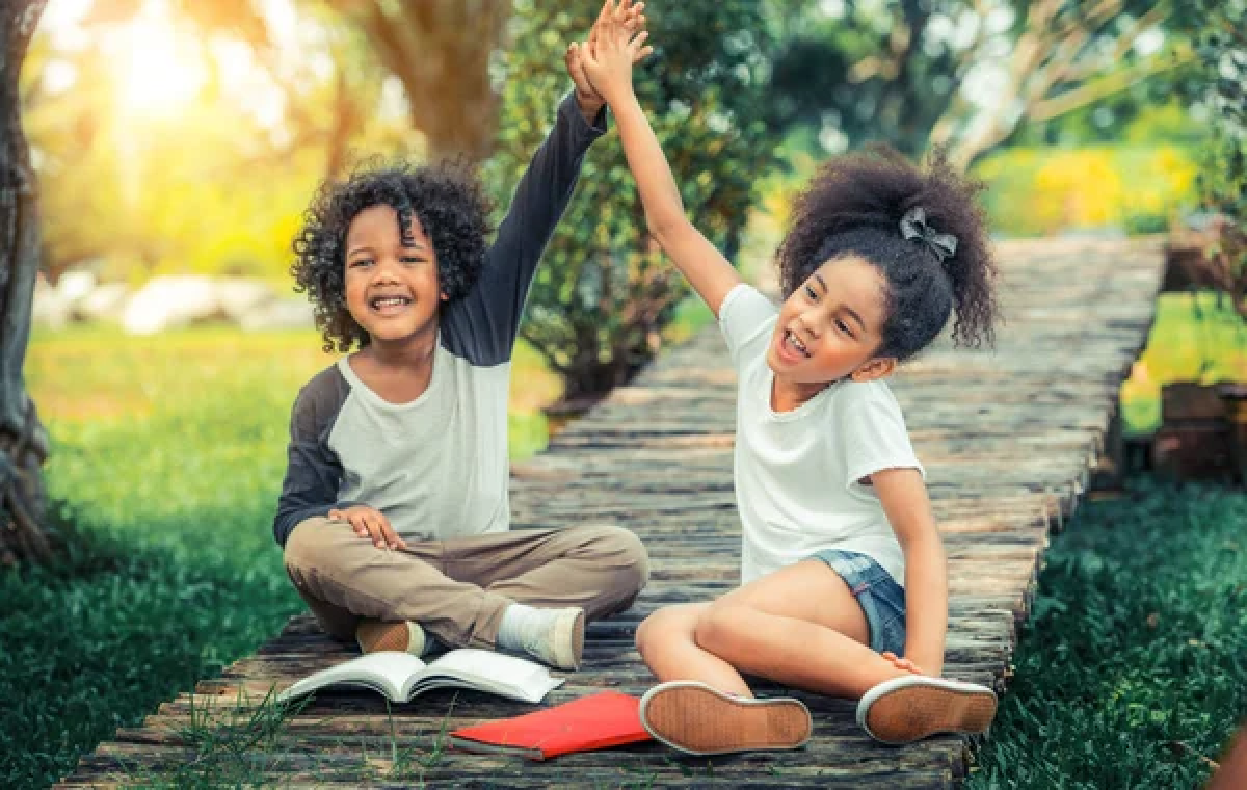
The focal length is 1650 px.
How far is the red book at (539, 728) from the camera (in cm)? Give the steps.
Endpoints: (453, 741), (639, 709)
Physical span ≈ 36.5 cm
Span in the image = √((639 − 453)² + (741 − 709)²) = 189 px
Depth = focal length × physical span / span in the image = 1650 × 36.5 / 189 = 318.7 cm
